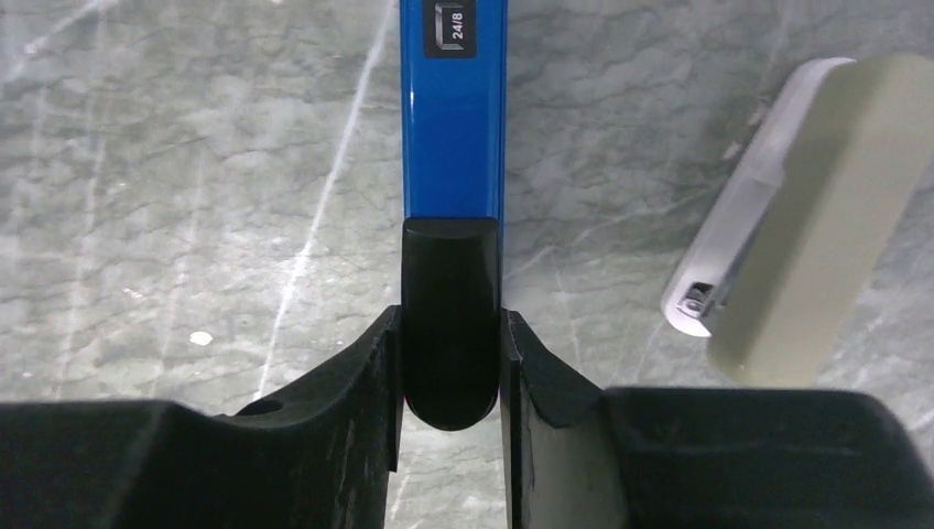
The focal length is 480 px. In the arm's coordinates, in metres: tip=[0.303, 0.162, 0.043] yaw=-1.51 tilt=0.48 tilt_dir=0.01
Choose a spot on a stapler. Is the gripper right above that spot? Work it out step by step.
Stapler: at (452, 110)
Spot straight below the gripper: (457, 322)
Gap right in the picture ≈ 0.000 m
Gap up in the picture ≈ 0.064 m
Picture right, in the arm's axes = (cos(yaw), sin(yaw)) = (cos(-1.51), sin(-1.51)) = (0.061, -0.998)
Picture up, in the arm's axes = (-sin(yaw), cos(yaw)) = (0.998, 0.061)
Move = gap right · picture right + gap up · picture up = 0.000 · (0.061, -0.998) + 0.064 · (0.998, 0.061) = (0.064, 0.004) m
New position = tip + move = (0.303, 0.162) + (0.064, 0.004) = (0.367, 0.166) m
Distance to move = √(0.064² + 0.004²) = 0.064 m
Lined up (within 0.02 m)? 0.064 ≥ 0.02, so no
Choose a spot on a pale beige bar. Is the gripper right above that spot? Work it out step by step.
Pale beige bar: at (804, 220)
Spot straight below the gripper: (457, 322)
Gap right in the picture ≈ 0.101 m
Gap up in the picture ≈ 0.033 m
Picture right, in the arm's axes = (cos(yaw), sin(yaw)) = (cos(-1.51), sin(-1.51)) = (0.061, -0.998)
Picture up, in the arm's axes = (-sin(yaw), cos(yaw)) = (0.998, 0.061)
Move = gap right · picture right + gap up · picture up = 0.101 · (0.061, -0.998) + 0.033 · (0.998, 0.061) = (0.039, -0.099) m
New position = tip + move = (0.303, 0.162) + (0.039, -0.099) = (0.342, 0.063) m
Distance to move = √(0.039² + (-0.099)²) = 0.106 m
Lined up (within 0.02 m)? 0.106 ≥ 0.02, so no
